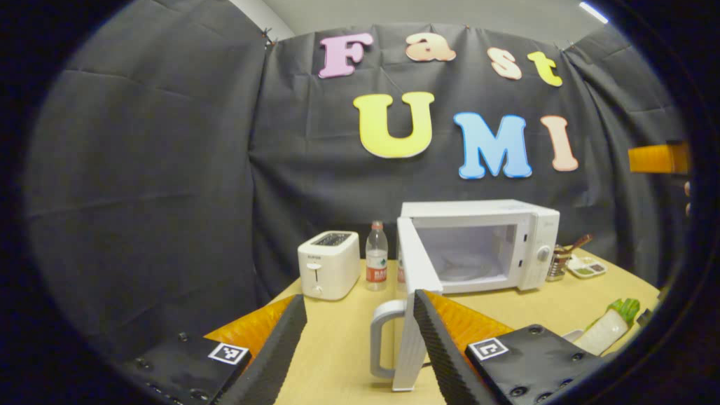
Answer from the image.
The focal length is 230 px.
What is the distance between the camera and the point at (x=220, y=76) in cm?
68 cm.
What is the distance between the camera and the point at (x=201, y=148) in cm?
66 cm.
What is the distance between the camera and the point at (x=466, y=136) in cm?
84 cm.
